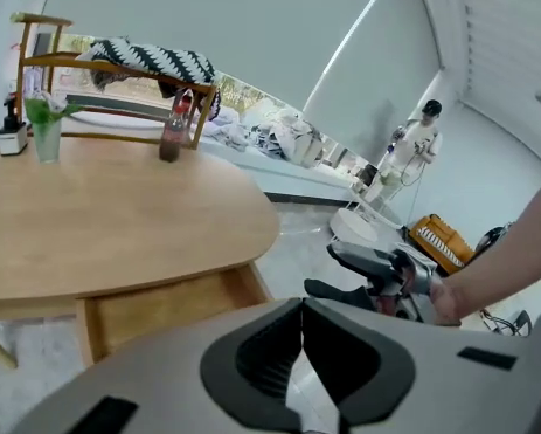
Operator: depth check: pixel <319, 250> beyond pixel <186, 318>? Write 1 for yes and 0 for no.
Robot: 1
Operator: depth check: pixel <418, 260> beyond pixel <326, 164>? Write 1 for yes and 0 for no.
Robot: 0
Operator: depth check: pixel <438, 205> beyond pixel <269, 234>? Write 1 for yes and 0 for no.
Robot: 1
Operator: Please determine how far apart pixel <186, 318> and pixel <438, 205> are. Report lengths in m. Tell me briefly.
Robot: I get 3.784 m.
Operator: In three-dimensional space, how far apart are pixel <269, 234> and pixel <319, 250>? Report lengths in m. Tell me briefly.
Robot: I get 0.961 m.
